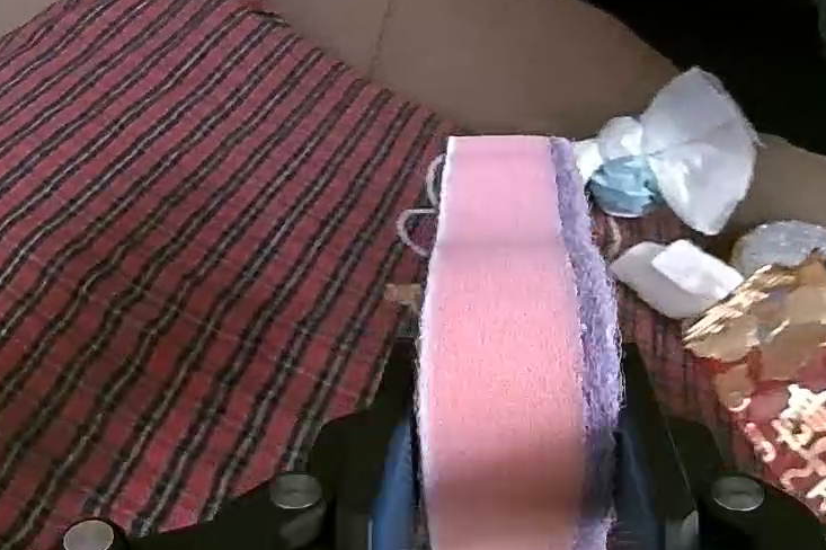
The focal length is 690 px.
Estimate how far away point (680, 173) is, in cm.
35.9
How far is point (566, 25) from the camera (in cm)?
36.6
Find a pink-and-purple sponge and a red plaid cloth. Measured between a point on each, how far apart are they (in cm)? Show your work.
Pink-and-purple sponge: pixel (506, 353), depth: about 9.6 cm
Red plaid cloth: pixel (5, 319), depth: about 19.9 cm
Offset across the image: about 18.6 cm
Depth offset = 19.9 - 9.6 = 10.3 cm
Distance = sqrt(offset across the image^2 + depth offset^2) = sqrt(18.6^2 + 10.3^2) = 21.3 cm
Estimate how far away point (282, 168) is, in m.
0.318
